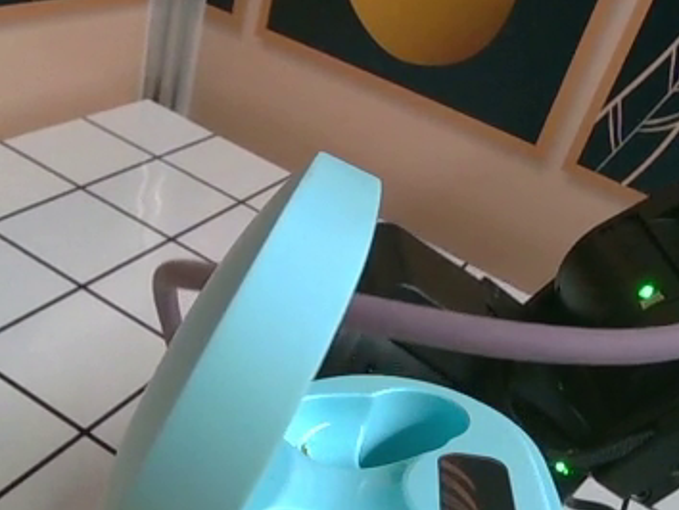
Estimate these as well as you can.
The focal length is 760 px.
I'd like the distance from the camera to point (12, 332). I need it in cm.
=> The depth is 49.3 cm.
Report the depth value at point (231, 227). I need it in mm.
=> Point (231, 227) sits about 670 mm away.
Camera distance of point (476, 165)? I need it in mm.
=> 757 mm or so.
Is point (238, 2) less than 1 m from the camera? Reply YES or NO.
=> YES
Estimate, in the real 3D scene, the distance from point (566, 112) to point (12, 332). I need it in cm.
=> Approximately 50.4 cm.
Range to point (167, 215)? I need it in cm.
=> The depth is 65.9 cm.
